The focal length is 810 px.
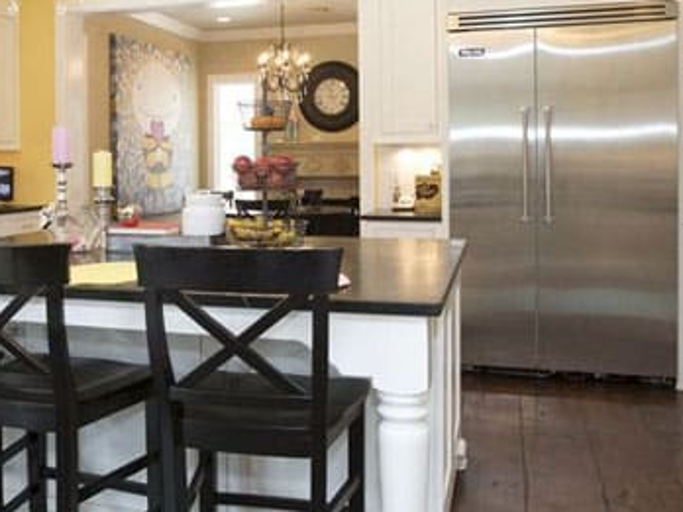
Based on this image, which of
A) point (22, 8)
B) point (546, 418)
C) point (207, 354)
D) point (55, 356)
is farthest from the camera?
point (22, 8)

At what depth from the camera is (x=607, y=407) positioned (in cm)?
423

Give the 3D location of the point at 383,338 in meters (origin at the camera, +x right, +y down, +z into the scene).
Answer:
(0.09, 0.18, 1.89)

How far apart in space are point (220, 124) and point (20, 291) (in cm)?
828

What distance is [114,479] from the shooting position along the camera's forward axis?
78.7 inches

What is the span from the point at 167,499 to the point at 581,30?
3605 mm

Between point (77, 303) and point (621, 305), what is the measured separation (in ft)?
11.0

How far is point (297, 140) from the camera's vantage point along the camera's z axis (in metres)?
9.37

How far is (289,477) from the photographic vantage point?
2406 mm

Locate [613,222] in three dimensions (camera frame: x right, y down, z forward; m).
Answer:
(1.44, -0.20, 4.55)

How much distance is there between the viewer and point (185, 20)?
28.8 feet

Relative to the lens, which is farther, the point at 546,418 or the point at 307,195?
the point at 307,195

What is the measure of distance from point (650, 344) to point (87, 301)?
345 cm

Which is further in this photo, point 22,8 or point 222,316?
point 22,8

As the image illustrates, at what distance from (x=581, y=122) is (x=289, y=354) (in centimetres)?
280

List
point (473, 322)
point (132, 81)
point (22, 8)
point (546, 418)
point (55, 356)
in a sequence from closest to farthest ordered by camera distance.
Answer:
1. point (55, 356)
2. point (546, 418)
3. point (473, 322)
4. point (22, 8)
5. point (132, 81)

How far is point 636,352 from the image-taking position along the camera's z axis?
4.63 m

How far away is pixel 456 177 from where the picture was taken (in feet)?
15.3

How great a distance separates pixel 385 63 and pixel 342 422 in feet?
11.1

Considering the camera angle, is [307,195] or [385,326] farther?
[307,195]

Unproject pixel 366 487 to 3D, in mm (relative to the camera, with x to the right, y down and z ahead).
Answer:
(56, 630, 2332)

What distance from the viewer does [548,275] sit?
462 centimetres

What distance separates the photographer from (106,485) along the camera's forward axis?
6.49 ft
